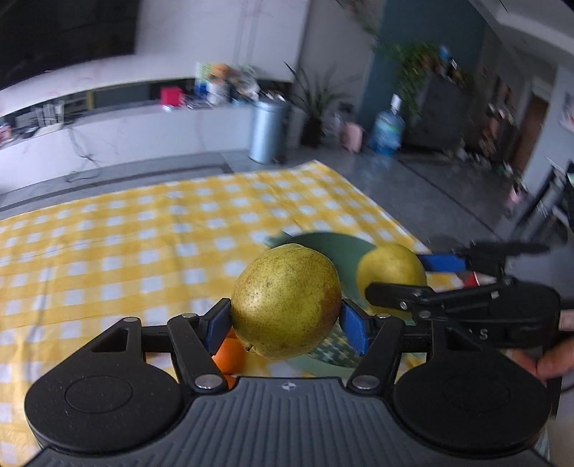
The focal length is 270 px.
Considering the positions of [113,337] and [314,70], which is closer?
[113,337]

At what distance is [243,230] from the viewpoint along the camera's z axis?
45.3cm

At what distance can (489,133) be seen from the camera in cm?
339.0

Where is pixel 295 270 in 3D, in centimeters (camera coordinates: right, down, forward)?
(0.3, 1.5, 13.1)

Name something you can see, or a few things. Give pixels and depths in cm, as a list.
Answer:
- speckled yellow-green pear [286, 300]: 12.4 cm
- yellow checked tablecloth [126, 252]: 36.3 cm
- green bowl [334, 248]: 36.0 cm

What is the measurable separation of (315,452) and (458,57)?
3865mm

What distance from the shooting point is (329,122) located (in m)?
2.03

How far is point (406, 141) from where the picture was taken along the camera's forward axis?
8.004 feet

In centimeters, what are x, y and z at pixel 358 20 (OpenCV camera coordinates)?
(60.5, -187.8, 165.8)

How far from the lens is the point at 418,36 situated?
1.91m

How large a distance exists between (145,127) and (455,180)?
8.975 ft

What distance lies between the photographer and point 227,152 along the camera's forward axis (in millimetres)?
1721

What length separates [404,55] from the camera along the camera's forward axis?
75.00 inches

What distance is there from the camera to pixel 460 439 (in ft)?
0.11

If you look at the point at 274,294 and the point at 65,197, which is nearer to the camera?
the point at 274,294

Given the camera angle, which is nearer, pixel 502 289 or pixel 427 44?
pixel 502 289

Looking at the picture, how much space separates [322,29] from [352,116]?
91.4cm

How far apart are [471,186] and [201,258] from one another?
2902 millimetres
